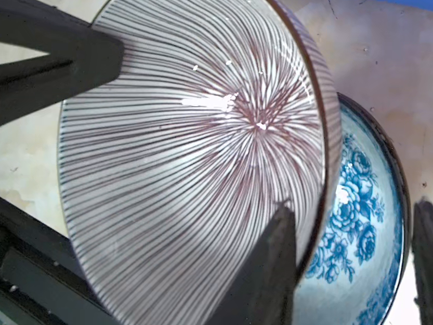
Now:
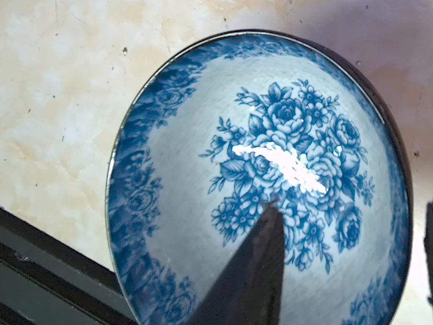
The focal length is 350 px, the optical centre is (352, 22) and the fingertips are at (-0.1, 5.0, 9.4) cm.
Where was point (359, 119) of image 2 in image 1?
[370, 151]
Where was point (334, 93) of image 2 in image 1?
[350, 131]
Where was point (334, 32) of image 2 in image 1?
[351, 84]
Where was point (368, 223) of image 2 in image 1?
[381, 237]
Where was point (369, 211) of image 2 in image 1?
[381, 227]
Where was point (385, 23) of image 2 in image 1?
[392, 75]
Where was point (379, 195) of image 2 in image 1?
[388, 212]
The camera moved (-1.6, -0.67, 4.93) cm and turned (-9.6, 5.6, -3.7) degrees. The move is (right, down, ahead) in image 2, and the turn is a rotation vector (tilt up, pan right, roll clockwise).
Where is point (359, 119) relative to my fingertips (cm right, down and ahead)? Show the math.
Same point in image 1: (370, 151)
Lens distortion: small, but non-square pixels can throw off triangulation
Estimated depth ≈ 14.9 cm
Right of the camera ≈ 0.3 cm
Down from the camera ≈ 3.9 cm
From the fingertips = (right, down, depth) - fingertips = (0.3, 3.9, 14.9) - (-0.1, 5.0, 9.4) = (0.4, -1.1, 5.5) cm
Between the fingers? no
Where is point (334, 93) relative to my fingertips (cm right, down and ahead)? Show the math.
Same point in image 1: (350, 131)
Lens distortion: small, but non-square pixels can throw off triangulation
Estimated depth ≈ 15.4 cm
Right of the camera = (x - centre x) * depth / focal length = (334 - 352) * 15.4 / 350 = -0.8 cm
Down from the camera = (y - centre y) * depth / focal length = (93 - 22) * 15.4 / 350 = 3.1 cm
From the fingertips = (right, down, depth) - fingertips = (-0.8, 3.1, 15.4) - (-0.1, 5.0, 9.4) = (-0.7, -1.9, 6.0) cm
Between the fingers? no
